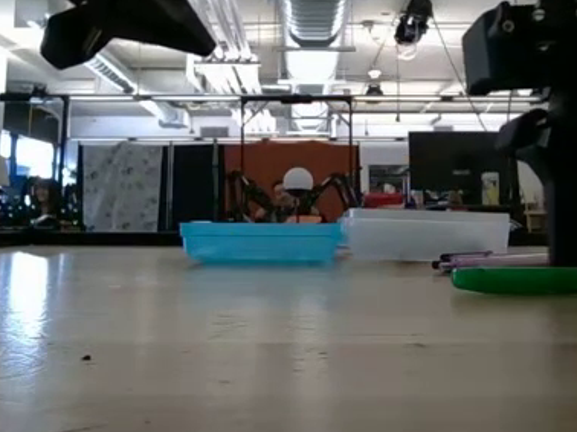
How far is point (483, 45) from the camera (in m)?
0.234
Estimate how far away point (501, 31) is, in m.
0.222
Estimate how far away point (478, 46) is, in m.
0.238
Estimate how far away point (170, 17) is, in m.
0.369
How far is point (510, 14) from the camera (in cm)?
22.2
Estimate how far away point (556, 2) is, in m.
0.211
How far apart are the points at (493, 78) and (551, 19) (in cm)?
3.4
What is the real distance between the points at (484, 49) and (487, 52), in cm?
0.2
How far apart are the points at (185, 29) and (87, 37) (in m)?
0.098
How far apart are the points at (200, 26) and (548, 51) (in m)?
0.265
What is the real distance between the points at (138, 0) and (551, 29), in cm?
27.3
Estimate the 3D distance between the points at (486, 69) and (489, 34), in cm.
1.6
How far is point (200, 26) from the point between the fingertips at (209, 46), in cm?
1.7
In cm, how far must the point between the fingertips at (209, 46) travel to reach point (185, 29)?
2.8
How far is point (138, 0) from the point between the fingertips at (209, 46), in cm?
6.7
